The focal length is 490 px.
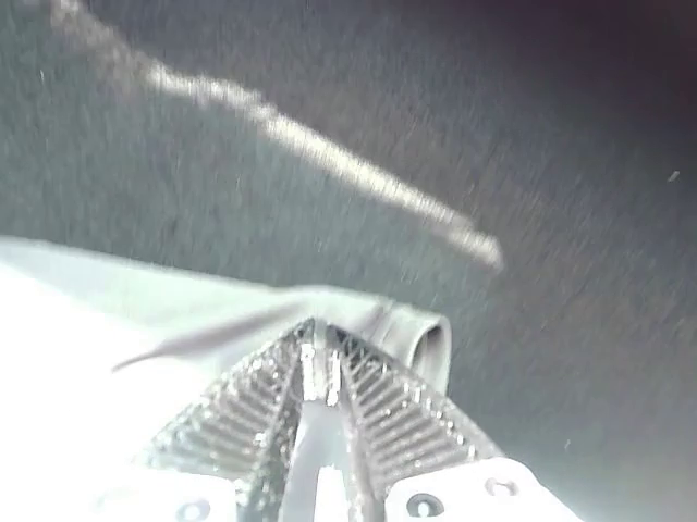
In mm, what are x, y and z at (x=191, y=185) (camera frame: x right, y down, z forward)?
(-67, -30, 217)

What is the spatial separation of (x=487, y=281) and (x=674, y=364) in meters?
0.09

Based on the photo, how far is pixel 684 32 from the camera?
22.2cm

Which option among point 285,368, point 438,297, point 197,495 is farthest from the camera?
point 438,297

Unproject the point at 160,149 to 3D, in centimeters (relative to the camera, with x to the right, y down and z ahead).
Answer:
(-8.0, -4.6, 21.8)

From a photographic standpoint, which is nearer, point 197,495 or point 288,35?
point 197,495

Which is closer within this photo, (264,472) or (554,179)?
(264,472)

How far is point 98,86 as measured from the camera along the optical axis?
0.22 meters

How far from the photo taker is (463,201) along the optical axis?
8.58 inches

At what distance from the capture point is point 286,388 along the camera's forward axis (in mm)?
103

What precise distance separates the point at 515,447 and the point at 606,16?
19.4 centimetres

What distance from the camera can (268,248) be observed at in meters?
0.22

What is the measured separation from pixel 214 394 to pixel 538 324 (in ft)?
0.53

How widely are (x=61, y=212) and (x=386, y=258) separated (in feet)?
0.47

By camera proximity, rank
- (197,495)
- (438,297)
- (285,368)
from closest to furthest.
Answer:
(197,495)
(285,368)
(438,297)

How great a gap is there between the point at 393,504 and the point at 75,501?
1.82 inches

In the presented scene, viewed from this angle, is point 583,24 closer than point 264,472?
No

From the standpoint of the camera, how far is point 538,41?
0.22 meters

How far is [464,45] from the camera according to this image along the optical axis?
0.22 m

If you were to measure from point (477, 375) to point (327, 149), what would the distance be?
119 mm

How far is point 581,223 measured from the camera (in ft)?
0.72

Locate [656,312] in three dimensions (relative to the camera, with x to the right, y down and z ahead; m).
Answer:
(0.137, 0.025, 0.217)

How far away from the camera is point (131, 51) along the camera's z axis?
0.721 ft
